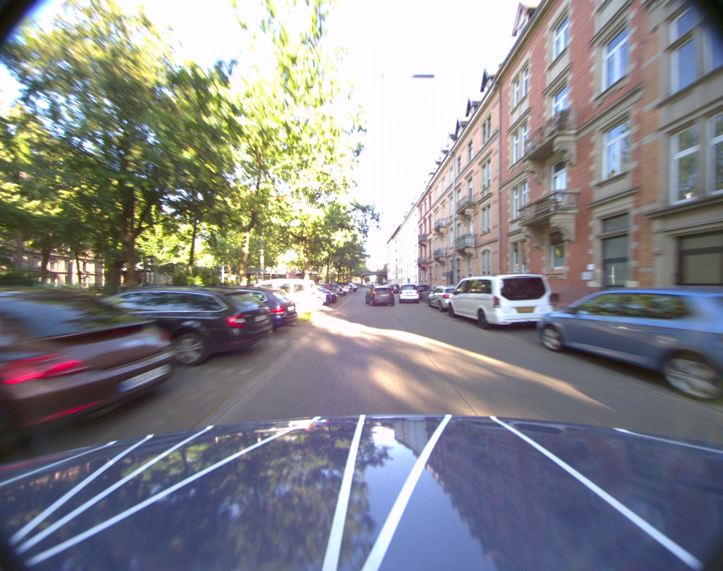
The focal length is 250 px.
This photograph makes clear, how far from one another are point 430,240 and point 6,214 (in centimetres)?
3783

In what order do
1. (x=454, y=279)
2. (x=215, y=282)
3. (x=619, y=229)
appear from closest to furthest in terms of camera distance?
(x=619, y=229)
(x=215, y=282)
(x=454, y=279)

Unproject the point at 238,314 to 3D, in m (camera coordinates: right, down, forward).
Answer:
(-2.44, 0.51, 4.95)

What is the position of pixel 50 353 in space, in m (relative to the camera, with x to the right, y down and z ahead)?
(-2.98, 0.62, 2.43)

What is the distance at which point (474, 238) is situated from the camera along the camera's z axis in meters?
22.6

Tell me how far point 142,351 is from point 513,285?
353 inches

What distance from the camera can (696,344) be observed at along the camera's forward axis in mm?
3249

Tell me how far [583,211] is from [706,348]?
10.8 metres

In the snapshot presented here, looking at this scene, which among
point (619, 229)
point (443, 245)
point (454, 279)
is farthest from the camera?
point (443, 245)

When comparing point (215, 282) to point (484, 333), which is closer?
point (484, 333)

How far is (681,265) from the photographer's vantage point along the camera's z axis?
316 inches

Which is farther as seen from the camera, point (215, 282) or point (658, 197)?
point (215, 282)

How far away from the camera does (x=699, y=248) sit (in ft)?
24.9

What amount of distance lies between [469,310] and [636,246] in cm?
628

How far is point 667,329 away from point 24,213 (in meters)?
25.5

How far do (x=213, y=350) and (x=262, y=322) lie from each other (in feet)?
3.65

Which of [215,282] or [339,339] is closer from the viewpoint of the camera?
[339,339]

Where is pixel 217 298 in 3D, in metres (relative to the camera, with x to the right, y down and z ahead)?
(-2.98, 0.21, 5.21)

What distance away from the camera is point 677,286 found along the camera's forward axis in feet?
26.5

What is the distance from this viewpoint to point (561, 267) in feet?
42.9

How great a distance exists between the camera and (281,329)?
7499mm

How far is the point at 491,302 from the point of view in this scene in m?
8.15

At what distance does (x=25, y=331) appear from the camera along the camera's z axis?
247 centimetres
